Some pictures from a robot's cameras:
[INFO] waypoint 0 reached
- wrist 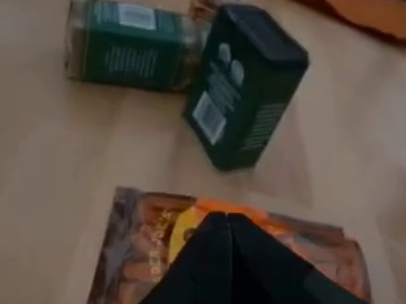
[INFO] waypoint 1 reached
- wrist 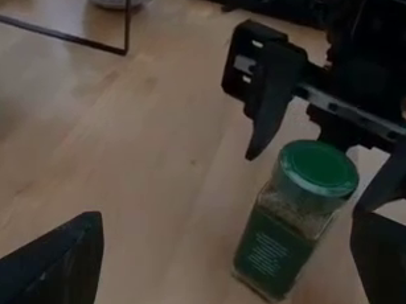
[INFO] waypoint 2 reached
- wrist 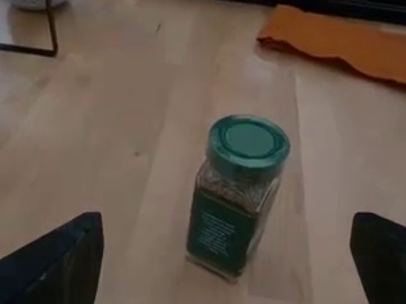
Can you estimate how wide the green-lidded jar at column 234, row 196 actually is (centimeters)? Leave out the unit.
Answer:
4
